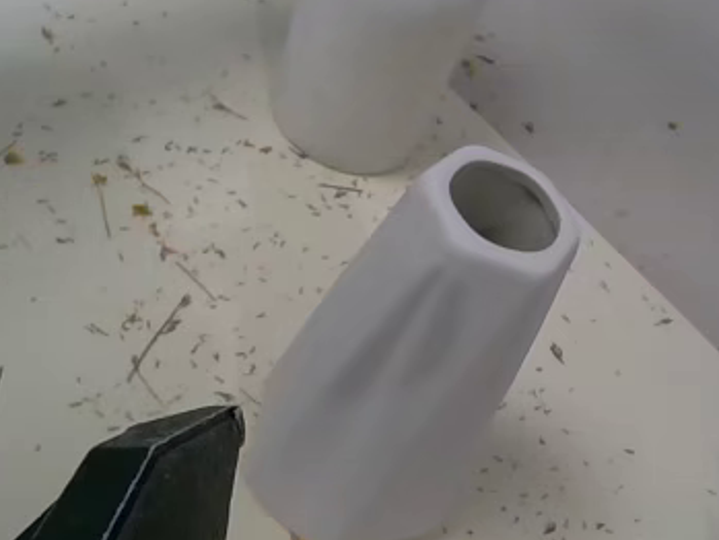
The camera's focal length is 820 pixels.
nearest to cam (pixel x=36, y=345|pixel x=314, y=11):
Pixel x=36, y=345.
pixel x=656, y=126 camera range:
51.5 cm.
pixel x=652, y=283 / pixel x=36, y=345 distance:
29.6 cm.
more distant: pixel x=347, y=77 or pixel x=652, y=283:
Pixel x=652, y=283.
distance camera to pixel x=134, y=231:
33.9 cm.
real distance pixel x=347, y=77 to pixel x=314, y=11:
2.9 cm.
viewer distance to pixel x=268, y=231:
36.1 cm.
